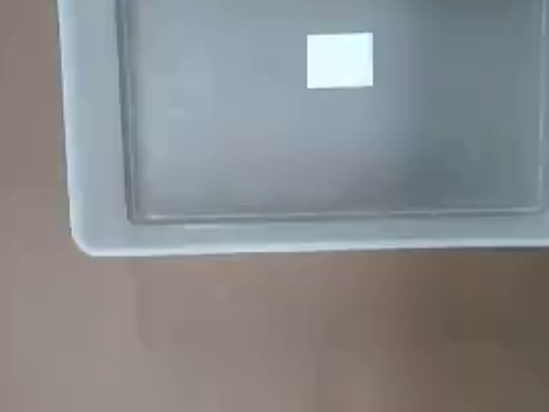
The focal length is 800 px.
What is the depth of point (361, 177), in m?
0.565
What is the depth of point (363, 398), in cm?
58.6
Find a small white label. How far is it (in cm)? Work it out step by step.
Pixel: (339, 60)
Endpoints: (308, 60), (371, 60)
Span in the image = 371 − 308 = 63 px
Actual span ≈ 4.4 cm
Distance from the camera = focal length × actual span / span in the image = 800 × 4.4 / 63 = 55.9 cm
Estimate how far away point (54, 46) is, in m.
0.554
